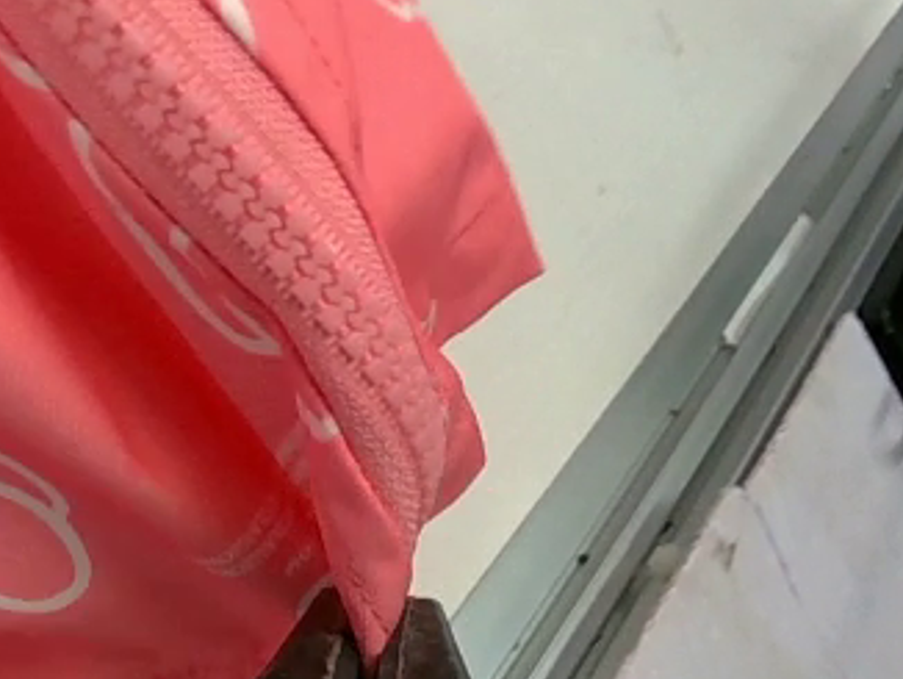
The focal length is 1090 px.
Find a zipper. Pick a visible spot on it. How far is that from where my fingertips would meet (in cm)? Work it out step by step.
Where the fingertips would meet: pixel (383, 621), depth ≈ 14.9 cm
Zipper: pixel (95, 9), depth ≈ 9.2 cm
Ahead = object depth - fingertip depth = 9.2 - 14.9 = -5.7 cm
Right of the fingertips ≈ -2.2 cm
Down from the fingertips ≈ -5.8 cm
Straight-line distance = sqrt(ahead^2 + right^2 + down^2) = sqrt((-5.7)^2 + (-2.2)^2 + (-5.8)^2) = 8.4 cm
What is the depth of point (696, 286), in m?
0.317
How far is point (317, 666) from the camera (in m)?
0.113
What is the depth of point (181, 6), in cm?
9.4
